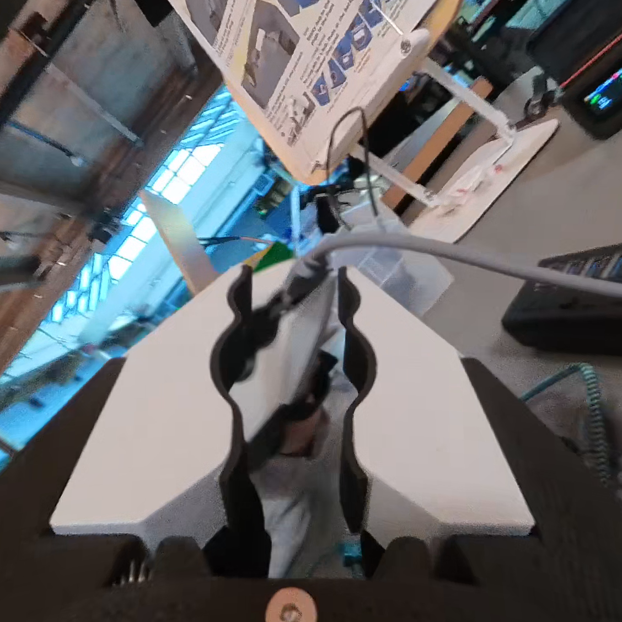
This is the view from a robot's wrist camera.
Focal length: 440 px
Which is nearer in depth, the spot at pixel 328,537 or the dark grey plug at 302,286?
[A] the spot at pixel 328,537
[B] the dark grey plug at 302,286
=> B
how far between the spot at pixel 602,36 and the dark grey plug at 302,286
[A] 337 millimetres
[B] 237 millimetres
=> A
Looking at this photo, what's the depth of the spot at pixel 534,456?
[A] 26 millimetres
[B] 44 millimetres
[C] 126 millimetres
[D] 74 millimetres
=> D
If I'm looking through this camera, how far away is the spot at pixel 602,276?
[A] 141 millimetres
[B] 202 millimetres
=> B
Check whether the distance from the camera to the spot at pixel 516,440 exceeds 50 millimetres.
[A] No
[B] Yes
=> B
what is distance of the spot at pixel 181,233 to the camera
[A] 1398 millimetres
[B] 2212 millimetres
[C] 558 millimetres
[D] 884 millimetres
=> D
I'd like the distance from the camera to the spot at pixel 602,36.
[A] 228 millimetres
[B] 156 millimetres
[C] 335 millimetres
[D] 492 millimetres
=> C
